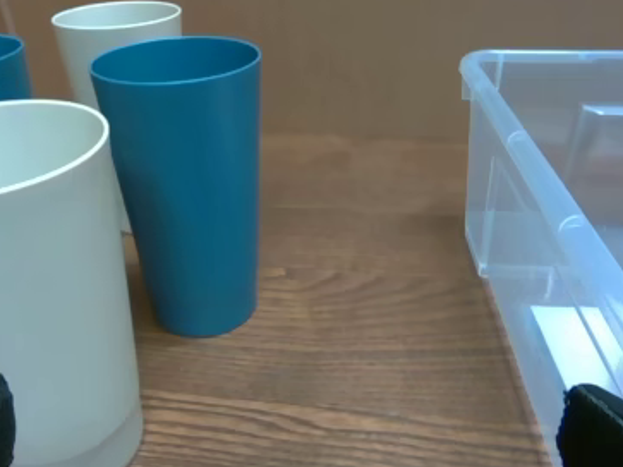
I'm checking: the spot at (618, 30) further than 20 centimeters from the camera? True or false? true
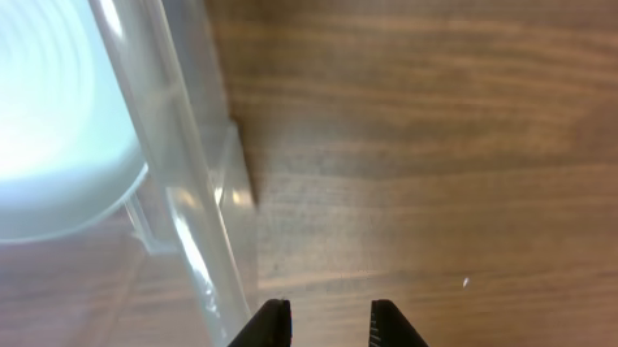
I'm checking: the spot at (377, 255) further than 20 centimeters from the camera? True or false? true
